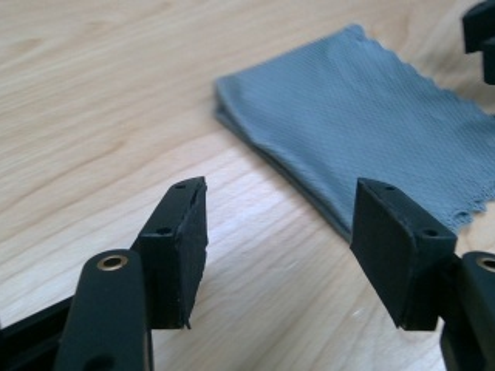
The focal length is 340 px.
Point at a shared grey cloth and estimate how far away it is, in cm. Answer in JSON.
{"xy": [334, 108], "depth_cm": 16.9}
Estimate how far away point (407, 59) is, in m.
0.213
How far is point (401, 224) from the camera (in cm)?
7.2
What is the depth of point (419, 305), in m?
0.070
